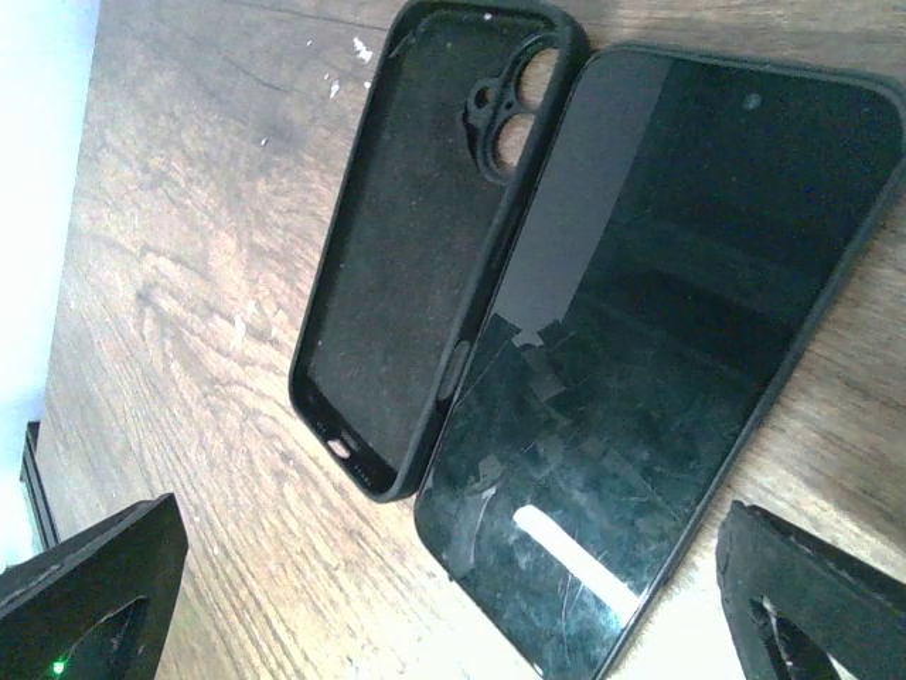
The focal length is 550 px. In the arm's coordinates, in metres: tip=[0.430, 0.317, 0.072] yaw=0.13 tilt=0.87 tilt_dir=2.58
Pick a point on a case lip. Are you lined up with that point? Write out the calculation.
Case lip: pixel (574, 48)
Going straight down, the gripper lands at: (594, 497)
Offset right in the image ~ -0.001 m
Offset up in the image ~ 0.109 m
Image right, in the arm's axes = (cos(yaw), sin(yaw)) = (cos(0.13), sin(0.13)) = (0.992, 0.130)
Image up, in the arm's axes = (-sin(yaw), cos(yaw)) = (-0.130, 0.992)
Move = offset right * image right + offset up * image up = -0.001 * (0.992, 0.130) + 0.109 * (-0.130, 0.992) = (-0.015, 0.108) m
Goal = tip + move = (0.430, 0.317) + (-0.015, 0.108) = (0.415, 0.425) m
Distance to move = sqrt((-0.015)**2 + 0.108**2) = 0.109 m
Lined up (within 0.02 m)? 0.109 >= 0.02, so no
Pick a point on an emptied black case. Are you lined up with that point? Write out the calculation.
Emptied black case: pixel (426, 187)
Going straight down, the gripper lands at: (594, 497)
Offset right in the image ~ -0.058 m
Offset up in the image ~ 0.088 m
Image right, in the arm's axes = (cos(yaw), sin(yaw)) = (cos(0.13), sin(0.13)) = (0.992, 0.130)
Image up, in the arm's axes = (-sin(yaw), cos(yaw)) = (-0.130, 0.992)
Move = offset right * image right + offset up * image up = -0.058 * (0.992, 0.130) + 0.088 * (-0.130, 0.992) = (-0.069, 0.080) m
Goal = tip + move = (0.430, 0.317) + (-0.069, 0.080) = (0.361, 0.397) m
Distance to move = sqrt((-0.069)**2 + 0.080**2) = 0.106 m
Lined up (within 0.02 m)? 0.106 >= 0.02, so no
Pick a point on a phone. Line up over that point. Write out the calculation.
Phone: pixel (712, 191)
Going straight down, the gripper lands at: (594, 497)
Offset right in the image ~ 0.030 m
Offset up in the image ~ 0.066 m
Image right, in the arm's axes = (cos(yaw), sin(yaw)) = (cos(0.13), sin(0.13)) = (0.992, 0.130)
Image up, in the arm's axes = (-sin(yaw), cos(yaw)) = (-0.130, 0.992)
Move = offset right * image right + offset up * image up = 0.030 * (0.992, 0.130) + 0.066 * (-0.130, 0.992) = (0.021, 0.069) m
Goal = tip + move = (0.430, 0.317) + (0.021, 0.069) = (0.451, 0.386) m
Distance to move = sqrt(0.021**2 + 0.069**2) = 0.072 m
Lined up already (within 0.02 m)? 0.072 >= 0.02, so no
